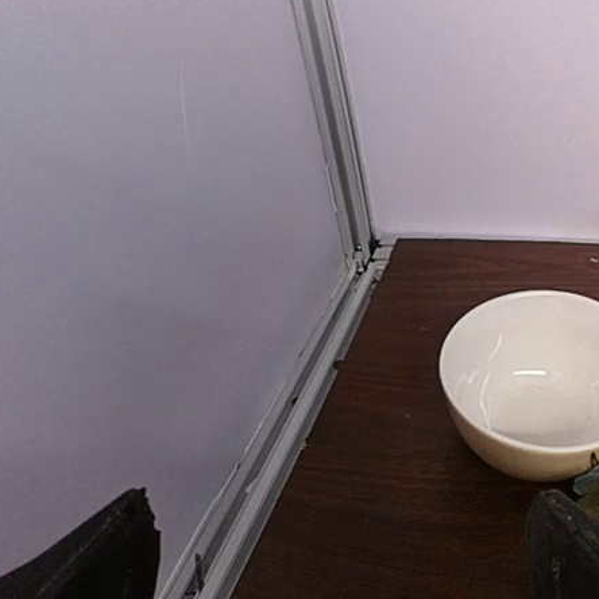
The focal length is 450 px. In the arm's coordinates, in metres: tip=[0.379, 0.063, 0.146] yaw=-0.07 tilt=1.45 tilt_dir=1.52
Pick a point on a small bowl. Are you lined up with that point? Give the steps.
Small bowl: at (549, 377)
Spot straight below the gripper: below the image
Error right in the image ≈ 0.108 m
Error up in the image ≈ 0.133 m
Image right, in the arm's axes = (cos(yaw), sin(yaw)) = (cos(-0.07), sin(-0.07)) = (0.998, -0.070)
Image up, in the arm's axes = (-sin(yaw), cos(yaw)) = (0.070, 0.998)
Move = error right × image right + error up × image up = 0.108 × (0.998, -0.070) + 0.133 × (0.070, 0.998) = (0.117, 0.125) m
New position = tip + move = (0.379, 0.063) + (0.117, 0.125) = (0.496, 0.188) m
Distance to move = √(0.117² + 0.125²) = 0.171 m
Lined up (within 0.02 m)? 0.171 ≥ 0.02, so no
